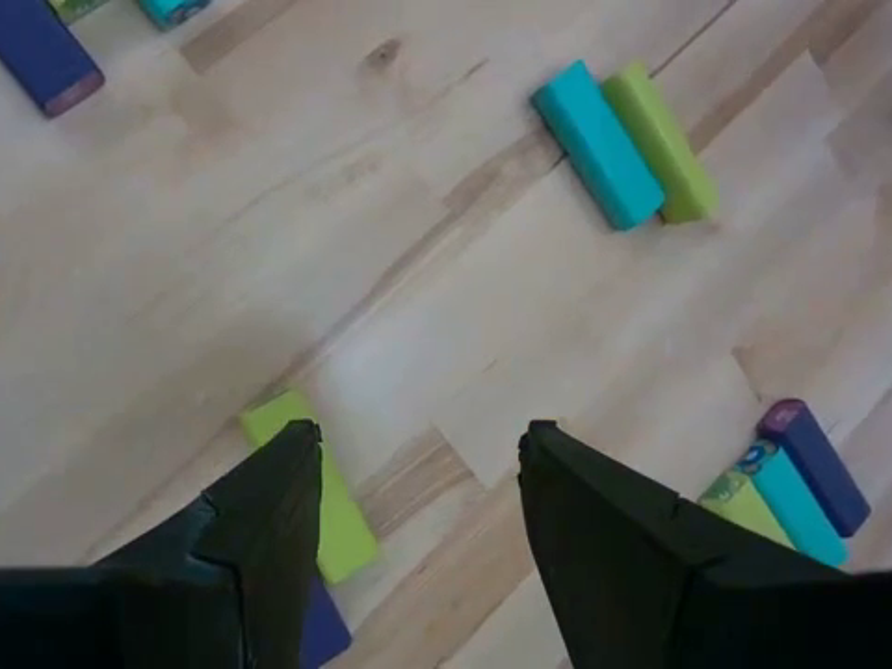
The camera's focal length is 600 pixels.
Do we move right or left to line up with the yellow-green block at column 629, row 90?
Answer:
right
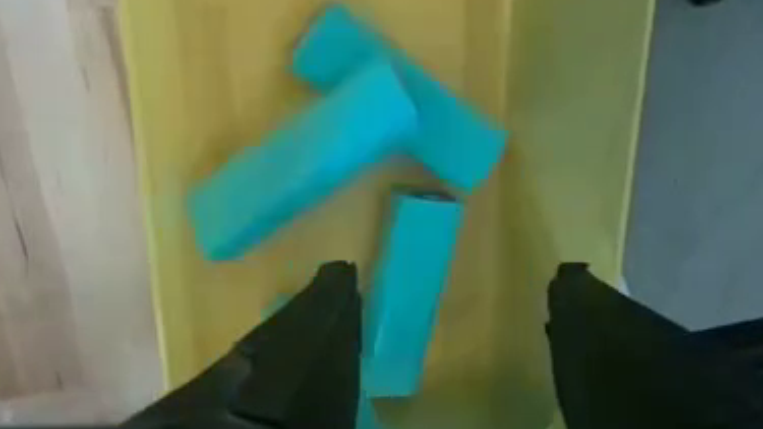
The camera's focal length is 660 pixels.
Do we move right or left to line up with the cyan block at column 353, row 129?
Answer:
left
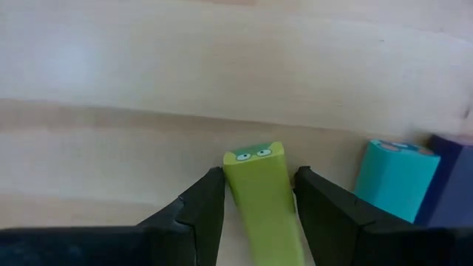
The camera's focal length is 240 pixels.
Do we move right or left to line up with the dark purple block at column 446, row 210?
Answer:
right
